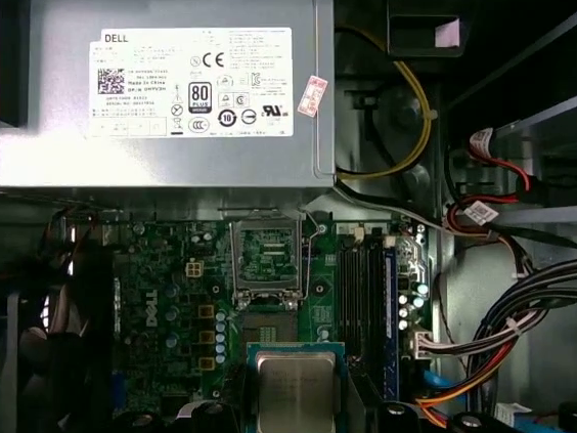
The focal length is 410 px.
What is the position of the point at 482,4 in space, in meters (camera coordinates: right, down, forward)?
(0.082, -0.090, 0.174)

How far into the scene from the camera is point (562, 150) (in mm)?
288

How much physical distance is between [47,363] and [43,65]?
0.127 metres

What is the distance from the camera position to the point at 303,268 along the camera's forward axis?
0.292 metres

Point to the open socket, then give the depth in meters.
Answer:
(265, 261), 0.292 meters

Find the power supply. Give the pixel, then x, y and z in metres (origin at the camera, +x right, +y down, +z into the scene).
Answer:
(172,83), at (-0.044, -0.051, 0.153)

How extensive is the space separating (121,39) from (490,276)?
0.965 ft

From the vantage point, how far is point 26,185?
0.148m

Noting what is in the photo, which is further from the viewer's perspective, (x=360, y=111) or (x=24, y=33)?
(x=360, y=111)

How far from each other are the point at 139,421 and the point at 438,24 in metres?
0.174

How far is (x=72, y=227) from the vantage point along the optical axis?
0.245m

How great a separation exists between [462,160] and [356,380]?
0.224 metres

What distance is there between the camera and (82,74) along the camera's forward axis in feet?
0.495

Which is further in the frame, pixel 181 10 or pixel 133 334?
pixel 133 334

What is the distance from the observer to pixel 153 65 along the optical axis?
0.500 feet

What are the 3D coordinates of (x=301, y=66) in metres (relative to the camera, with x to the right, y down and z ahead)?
(0.005, -0.058, 0.155)

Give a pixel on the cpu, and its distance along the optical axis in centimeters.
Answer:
(296, 393), 15.0 centimeters

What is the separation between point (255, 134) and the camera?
15.4 cm

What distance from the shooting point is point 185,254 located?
0.289 meters

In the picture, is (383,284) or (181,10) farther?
(383,284)
